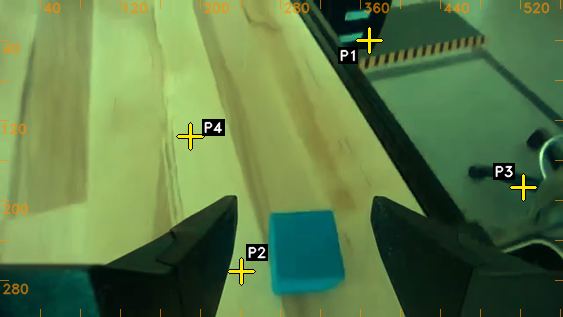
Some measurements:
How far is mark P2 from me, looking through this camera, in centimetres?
14.3 cm
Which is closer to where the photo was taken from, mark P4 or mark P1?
mark P4
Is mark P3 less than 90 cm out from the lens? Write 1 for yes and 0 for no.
0
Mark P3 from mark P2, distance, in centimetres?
144.5 cm
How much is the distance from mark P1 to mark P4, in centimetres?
45.9 cm
